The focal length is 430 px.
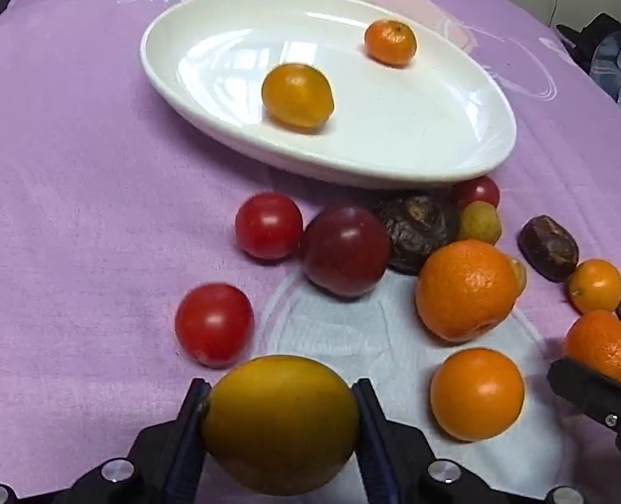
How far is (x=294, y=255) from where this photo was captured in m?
0.195

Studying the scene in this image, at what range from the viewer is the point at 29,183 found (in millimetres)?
185

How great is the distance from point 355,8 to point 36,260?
0.330 metres

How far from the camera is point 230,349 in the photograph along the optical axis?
14.4cm

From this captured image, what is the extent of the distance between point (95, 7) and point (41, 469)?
38.2 centimetres

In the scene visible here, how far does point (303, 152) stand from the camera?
18.2 centimetres

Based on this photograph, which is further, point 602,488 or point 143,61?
point 143,61

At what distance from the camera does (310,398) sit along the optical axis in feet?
0.321

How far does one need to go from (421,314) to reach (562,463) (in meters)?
0.104

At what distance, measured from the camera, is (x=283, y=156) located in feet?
0.613

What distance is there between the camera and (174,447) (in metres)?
0.081

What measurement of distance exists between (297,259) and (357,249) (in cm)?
3.7

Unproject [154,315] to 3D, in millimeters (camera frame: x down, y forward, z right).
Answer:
(25, 162, -63)

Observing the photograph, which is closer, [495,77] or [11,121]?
[11,121]

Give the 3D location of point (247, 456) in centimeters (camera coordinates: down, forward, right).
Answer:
(4.9, 9.2, -1.5)

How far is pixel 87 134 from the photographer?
0.213 metres

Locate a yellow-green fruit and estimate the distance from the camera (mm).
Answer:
[279, 425], 93 mm

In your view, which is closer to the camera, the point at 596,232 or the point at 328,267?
the point at 328,267
